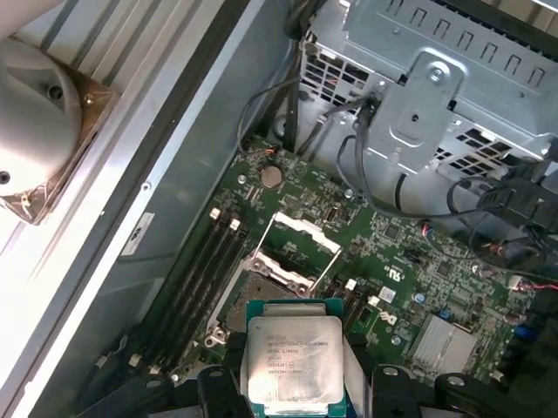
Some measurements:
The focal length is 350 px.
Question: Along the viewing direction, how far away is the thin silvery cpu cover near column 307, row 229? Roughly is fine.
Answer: Somewhere near 32 centimeters.

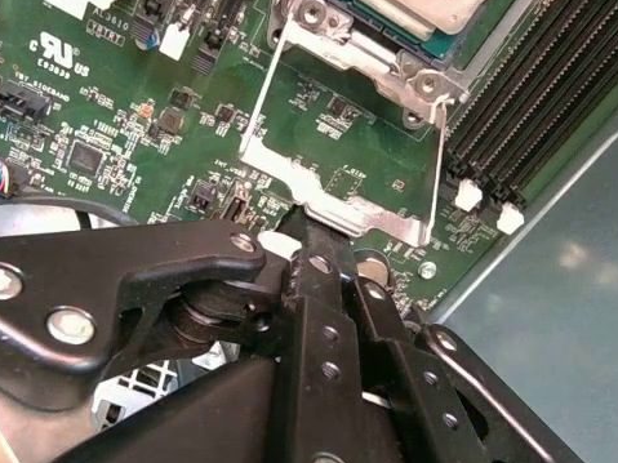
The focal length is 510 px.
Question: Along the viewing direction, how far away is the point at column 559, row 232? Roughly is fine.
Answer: Somewhere near 20 centimeters.

